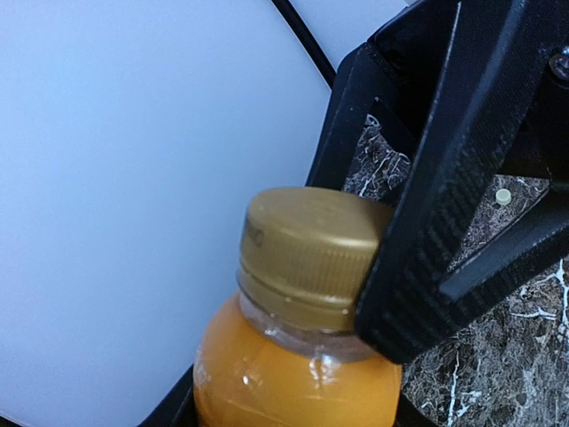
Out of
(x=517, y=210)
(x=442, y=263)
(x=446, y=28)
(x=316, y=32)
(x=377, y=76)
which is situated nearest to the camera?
(x=442, y=263)

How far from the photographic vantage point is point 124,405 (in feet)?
1.68

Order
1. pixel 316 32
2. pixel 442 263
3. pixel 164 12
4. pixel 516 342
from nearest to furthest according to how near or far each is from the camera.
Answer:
pixel 442 263, pixel 516 342, pixel 164 12, pixel 316 32

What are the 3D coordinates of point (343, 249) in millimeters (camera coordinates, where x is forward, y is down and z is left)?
(50, 6, -11)

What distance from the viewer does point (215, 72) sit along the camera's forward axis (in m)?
0.63

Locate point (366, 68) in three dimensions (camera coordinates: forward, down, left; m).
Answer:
(0.091, -0.049, -0.030)

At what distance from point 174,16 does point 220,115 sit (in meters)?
0.26

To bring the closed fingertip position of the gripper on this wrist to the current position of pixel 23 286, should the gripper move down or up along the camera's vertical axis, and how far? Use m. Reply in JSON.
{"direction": "down", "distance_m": 0.073}

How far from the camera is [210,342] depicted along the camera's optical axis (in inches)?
2.64

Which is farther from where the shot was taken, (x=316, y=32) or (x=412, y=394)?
(x=316, y=32)

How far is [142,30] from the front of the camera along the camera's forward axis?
0.51 metres

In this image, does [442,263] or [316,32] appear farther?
[316,32]

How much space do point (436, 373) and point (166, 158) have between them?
1.963ft

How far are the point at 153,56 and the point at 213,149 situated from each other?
0.796ft

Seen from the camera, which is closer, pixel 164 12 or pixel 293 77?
pixel 164 12

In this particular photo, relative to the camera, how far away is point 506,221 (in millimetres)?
419

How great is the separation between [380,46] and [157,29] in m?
0.62

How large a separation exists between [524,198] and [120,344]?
812mm

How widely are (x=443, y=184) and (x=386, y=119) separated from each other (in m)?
0.07

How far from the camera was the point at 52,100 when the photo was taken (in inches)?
16.24

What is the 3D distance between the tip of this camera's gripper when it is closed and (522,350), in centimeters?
40.0

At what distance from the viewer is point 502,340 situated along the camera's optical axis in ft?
1.03

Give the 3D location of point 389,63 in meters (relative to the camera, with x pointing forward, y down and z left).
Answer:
(0.093, -0.053, -0.039)

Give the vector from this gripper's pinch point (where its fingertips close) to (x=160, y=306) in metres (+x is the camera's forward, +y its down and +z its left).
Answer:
(0.483, 0.134, 0.241)

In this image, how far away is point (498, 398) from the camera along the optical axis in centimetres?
26.9

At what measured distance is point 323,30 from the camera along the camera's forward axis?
30.15 inches

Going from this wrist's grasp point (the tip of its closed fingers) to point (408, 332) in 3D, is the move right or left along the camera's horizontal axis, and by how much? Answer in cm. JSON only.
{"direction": "right", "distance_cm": 2.1}
